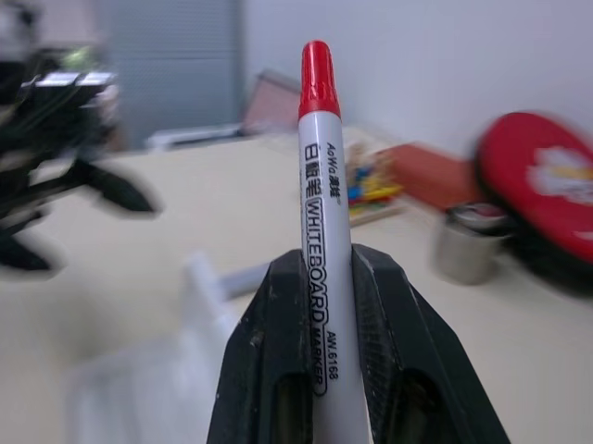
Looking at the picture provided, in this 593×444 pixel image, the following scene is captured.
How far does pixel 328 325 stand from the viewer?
0.085 meters

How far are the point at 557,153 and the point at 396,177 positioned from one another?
0.735 ft

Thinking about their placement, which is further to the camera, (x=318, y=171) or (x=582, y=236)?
(x=582, y=236)

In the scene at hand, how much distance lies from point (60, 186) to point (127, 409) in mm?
168

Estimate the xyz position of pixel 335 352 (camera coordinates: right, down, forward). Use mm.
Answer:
(10, 30, 82)

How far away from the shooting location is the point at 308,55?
4.94 inches

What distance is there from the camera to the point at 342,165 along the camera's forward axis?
109 mm

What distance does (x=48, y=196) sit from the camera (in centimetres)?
22.6

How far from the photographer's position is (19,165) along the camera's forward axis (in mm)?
201

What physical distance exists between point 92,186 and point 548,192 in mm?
485

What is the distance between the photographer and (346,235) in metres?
0.098

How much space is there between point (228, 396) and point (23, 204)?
0.217 m

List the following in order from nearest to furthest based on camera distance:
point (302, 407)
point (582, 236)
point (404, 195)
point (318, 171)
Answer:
1. point (302, 407)
2. point (318, 171)
3. point (582, 236)
4. point (404, 195)

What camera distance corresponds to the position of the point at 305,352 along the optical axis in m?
0.061

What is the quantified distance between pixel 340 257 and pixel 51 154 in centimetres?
20.0

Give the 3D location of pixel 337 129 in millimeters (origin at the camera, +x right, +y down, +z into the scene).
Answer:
(14, -29, 112)

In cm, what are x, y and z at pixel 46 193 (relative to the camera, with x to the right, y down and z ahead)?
(-15.1, -1.7, 22.3)

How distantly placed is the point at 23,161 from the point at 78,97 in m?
0.047

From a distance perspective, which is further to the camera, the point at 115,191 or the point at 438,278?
the point at 438,278

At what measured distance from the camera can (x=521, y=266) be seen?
450 mm

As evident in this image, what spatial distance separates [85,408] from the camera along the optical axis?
0.267 m

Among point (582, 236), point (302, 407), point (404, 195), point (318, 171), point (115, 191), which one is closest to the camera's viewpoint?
point (302, 407)

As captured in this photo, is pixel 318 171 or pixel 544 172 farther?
pixel 544 172
